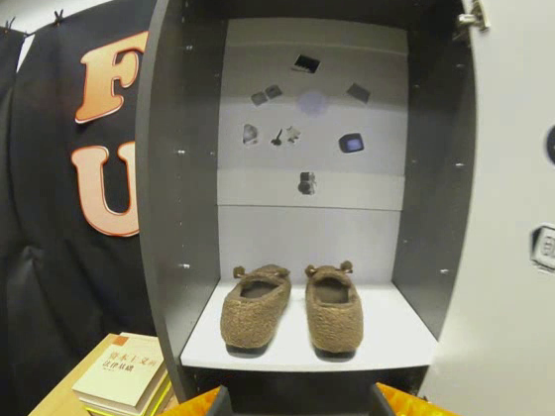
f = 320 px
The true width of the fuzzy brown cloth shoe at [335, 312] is 2.7 inches.
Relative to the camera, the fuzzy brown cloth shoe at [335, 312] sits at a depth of 14.8 inches.
